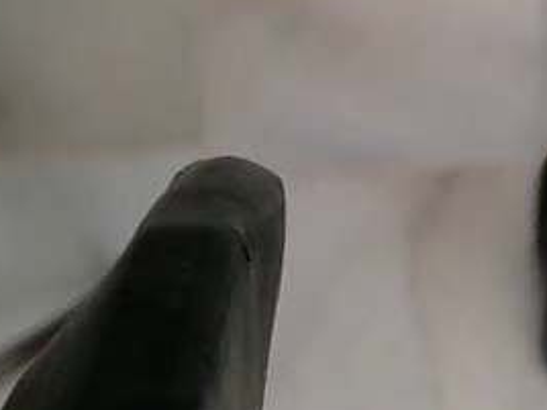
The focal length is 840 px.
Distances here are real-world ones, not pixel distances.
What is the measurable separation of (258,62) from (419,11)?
0.122 metres

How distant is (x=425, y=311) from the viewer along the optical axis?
0.604 meters

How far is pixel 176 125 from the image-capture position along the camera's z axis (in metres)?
0.623

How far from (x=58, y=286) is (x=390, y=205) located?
25.3cm

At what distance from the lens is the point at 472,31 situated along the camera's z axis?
57.5 cm

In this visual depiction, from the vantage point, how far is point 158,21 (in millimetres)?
616

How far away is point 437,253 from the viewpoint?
597 mm

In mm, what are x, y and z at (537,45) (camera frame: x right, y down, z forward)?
(187, -113, 567)

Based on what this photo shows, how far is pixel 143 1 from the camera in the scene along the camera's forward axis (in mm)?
617

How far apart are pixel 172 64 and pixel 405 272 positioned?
0.227m

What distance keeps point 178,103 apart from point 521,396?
329mm

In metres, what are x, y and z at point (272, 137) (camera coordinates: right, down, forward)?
(0.001, -0.049, 0.610)

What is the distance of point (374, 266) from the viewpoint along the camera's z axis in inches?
23.90

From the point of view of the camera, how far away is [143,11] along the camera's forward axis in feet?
2.026

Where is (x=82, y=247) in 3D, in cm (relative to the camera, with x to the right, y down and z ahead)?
(-13.8, 3.0, 64.7)

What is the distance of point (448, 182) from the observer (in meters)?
0.590
